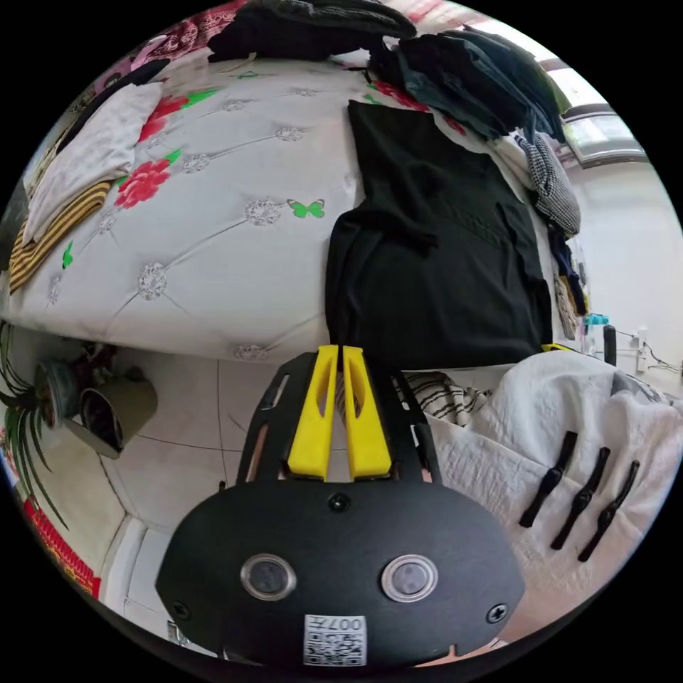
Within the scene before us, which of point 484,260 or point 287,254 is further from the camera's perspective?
point 484,260

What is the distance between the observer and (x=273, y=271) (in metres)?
0.217

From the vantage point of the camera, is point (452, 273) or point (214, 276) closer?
point (214, 276)

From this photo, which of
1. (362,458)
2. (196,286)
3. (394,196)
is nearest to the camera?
(362,458)

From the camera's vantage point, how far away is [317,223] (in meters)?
0.232

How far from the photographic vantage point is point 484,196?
341 mm

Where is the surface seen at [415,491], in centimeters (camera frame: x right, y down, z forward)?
(2.1, 4.2, 4.9)

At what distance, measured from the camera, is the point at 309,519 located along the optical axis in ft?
0.138

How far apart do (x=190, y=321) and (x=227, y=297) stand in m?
0.057

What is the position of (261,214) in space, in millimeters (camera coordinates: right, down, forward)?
(-103, -168, 206)

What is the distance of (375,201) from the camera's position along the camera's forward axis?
251mm

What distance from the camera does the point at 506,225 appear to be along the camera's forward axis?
0.371m

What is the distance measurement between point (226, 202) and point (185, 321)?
16.0cm

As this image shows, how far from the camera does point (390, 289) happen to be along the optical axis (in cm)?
26.0

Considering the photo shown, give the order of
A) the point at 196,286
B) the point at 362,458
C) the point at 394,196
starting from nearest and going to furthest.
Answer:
the point at 362,458 → the point at 196,286 → the point at 394,196

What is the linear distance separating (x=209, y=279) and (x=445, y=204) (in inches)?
16.79

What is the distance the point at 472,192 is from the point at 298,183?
0.409 metres

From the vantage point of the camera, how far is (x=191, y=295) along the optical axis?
7.43 inches

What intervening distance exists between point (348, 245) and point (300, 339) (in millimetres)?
136

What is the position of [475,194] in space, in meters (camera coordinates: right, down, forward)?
(0.317, -0.371, 0.332)

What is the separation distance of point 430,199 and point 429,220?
0.211ft

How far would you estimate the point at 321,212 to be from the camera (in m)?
0.233

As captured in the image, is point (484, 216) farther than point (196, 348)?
Yes
